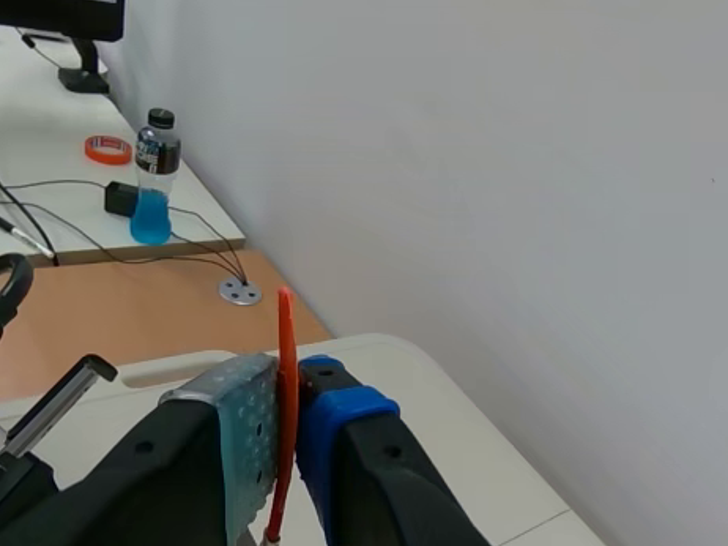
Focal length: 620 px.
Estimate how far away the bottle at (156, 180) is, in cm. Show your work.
Physical span ~ 22.8 cm
Endpoints: (152, 244), (161, 108)
Span in pixels = sqrt((161 - 152)**2 + (244 - 108)**2) = 136 px
Distance = focal length * physical span / span in pixels = 620 * 22.8 / 136 = 103.9 cm
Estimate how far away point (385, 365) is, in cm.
65.1
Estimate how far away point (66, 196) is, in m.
1.102
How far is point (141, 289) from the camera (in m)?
0.983
